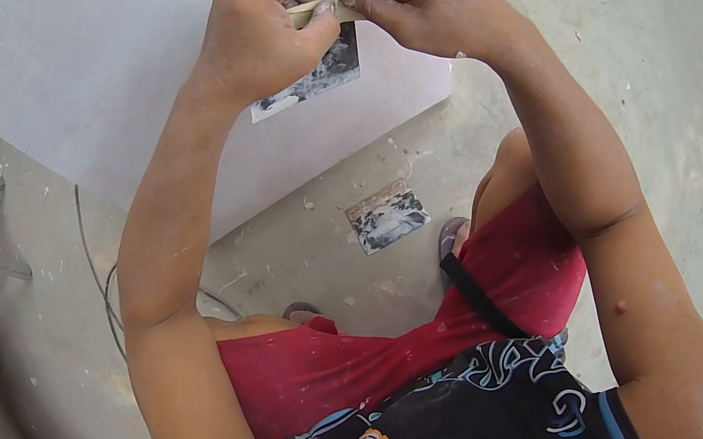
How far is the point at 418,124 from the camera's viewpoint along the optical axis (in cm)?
62.5

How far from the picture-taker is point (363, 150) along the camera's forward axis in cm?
63.1

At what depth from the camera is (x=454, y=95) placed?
624 mm

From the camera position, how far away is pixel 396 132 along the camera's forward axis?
627mm

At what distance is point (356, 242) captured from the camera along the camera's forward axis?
638 mm

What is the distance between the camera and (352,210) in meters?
0.637

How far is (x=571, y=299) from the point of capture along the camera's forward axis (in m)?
0.351

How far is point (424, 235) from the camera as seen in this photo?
0.635 meters
